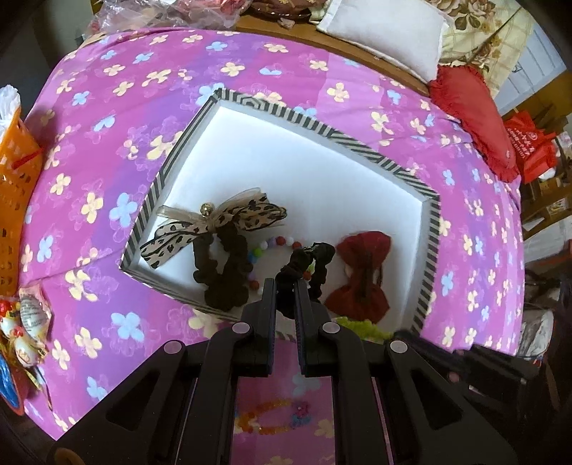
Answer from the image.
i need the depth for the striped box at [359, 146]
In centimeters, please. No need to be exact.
24 centimeters.

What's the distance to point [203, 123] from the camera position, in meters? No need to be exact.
0.22 meters.

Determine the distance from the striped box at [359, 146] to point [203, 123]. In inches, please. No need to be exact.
7 inches.

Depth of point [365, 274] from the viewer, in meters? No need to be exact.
0.22 meters.

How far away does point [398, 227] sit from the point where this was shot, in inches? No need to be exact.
11 inches.

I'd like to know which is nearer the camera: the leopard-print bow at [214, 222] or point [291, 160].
The leopard-print bow at [214, 222].

